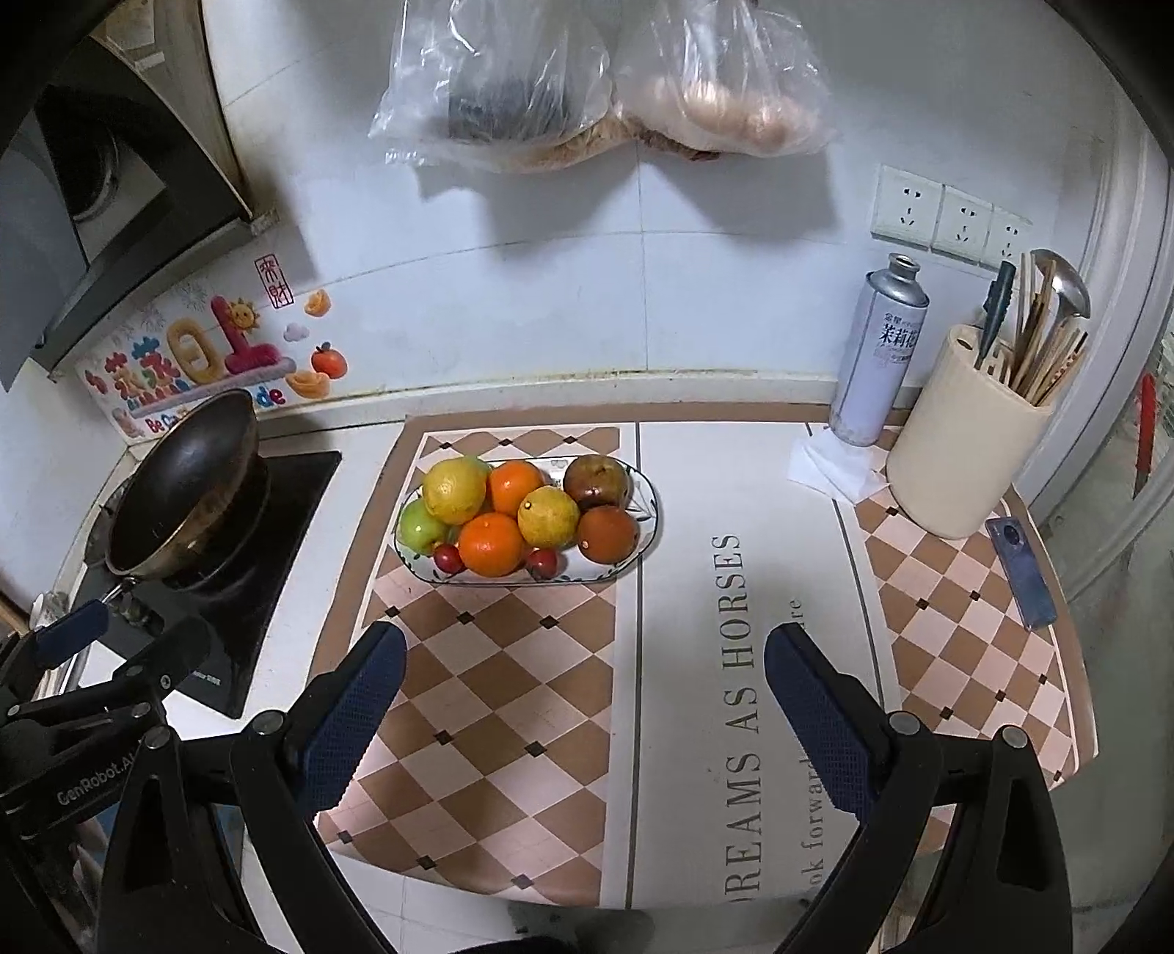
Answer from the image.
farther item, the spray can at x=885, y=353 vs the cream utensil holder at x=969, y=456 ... the spray can
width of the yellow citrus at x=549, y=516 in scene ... 5.5 cm
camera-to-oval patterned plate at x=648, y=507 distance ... 45.0 cm
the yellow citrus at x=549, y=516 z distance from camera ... 39.9 cm
